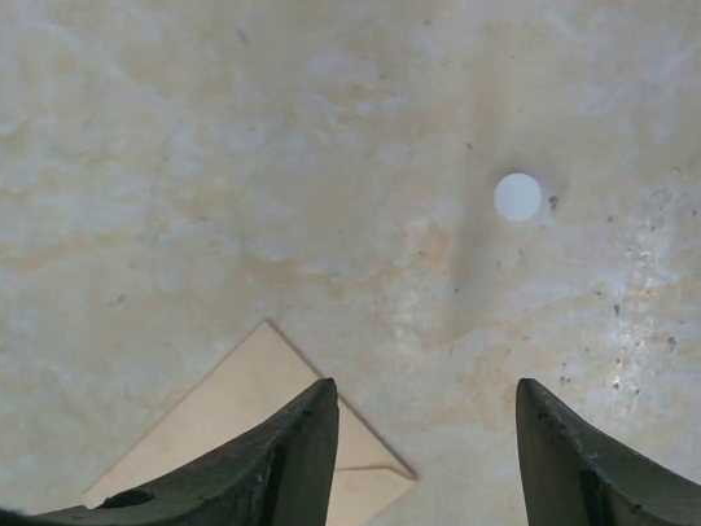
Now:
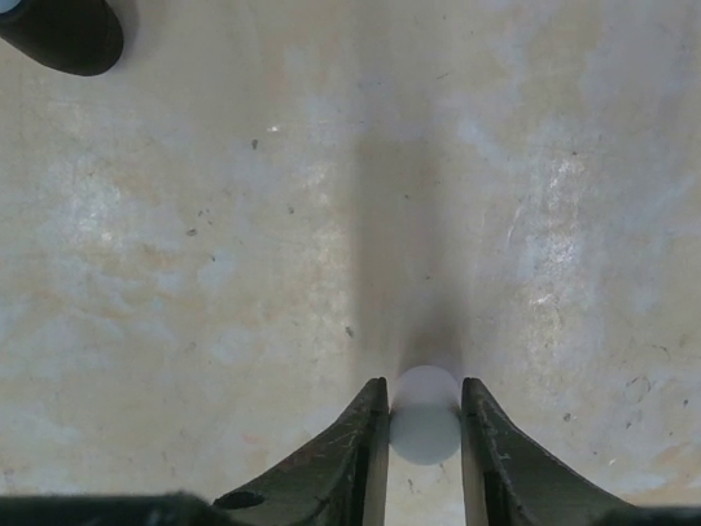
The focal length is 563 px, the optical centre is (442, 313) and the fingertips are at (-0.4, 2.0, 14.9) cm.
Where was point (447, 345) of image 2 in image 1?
[530, 158]
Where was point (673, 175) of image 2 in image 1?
[679, 47]
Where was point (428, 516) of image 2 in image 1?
[508, 294]
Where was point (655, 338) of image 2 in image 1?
[670, 160]
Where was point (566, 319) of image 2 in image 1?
[608, 142]
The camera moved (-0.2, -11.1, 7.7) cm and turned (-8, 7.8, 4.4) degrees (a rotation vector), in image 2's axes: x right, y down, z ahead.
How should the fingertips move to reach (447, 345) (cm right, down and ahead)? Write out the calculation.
Same point in image 1: (530, 158)
Lens distortion: small
With the camera's turn undone = (530, 158) rotated by (8, -7.8, -4.4) degrees = (439, 68)
Shift in y = 68 − 345 = -277 px
Pixels from centre = 68 − 313 = -245 px
Depth = (focal length × move down − pixels from centre × move ahead) ÷ shift = (563 × (-11.1) − (-245) × 7.7) ÷ (-277) = (-6249.3 − (-1886.5)) ÷ (-277) = -4362.8 ÷ (-277) = 15.8 cm
Right of the camera = (x − centre x) × depth ÷ focal length = (447 − 442) × 15.8 ÷ 563 = 0.1 cm
Down from the camera = (y − centre y) × depth ÷ focal length = (345 − 313) × 15.8 ÷ 563 = 0.9 cm
From the fingertips = (right, down, depth) − fingertips = (0.1, 0.9, 15.8) − (-0.4, 2.0, 14.9) = (0.5, -1.1, 0.9) cm
Would closing now pinch that exact spot? maybe
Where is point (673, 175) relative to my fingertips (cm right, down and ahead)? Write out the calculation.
Same point in image 1: (679, 47)
Lens distortion: small
With the camera's turn undone = (679, 47) rotated by (8, -7.8, -4.4) degrees = (584, -57)
Shift in y = -57 − 175 = -232 px
Pixels from centre = -57 − 313 = -370 px
Depth = (focal length × move down − pixels from centre × move ahead) ÷ shift = (563 × (-11.1) − (-370) × 7.7) ÷ (-232) = (-6249.3 − (-2849)) ÷ (-232) = -3400.3 ÷ (-232) = 14.7 cm
Right of the camera = (x − centre x) × depth ÷ focal length = (673 − 442) × 14.7 ÷ 563 = 6.0 cm
Down from the camera = (y − centre y) × depth ÷ focal length = (175 − 313) × 14.7 ÷ 563 = -3.6 cm
From the fingertips = (right, down, depth) − fingertips = (6.0, -3.6, 14.7) − (-0.4, 2.0, 14.9) = (6.4, -5.6, -0.2) cm
Would closing now pinch that exact spot? no
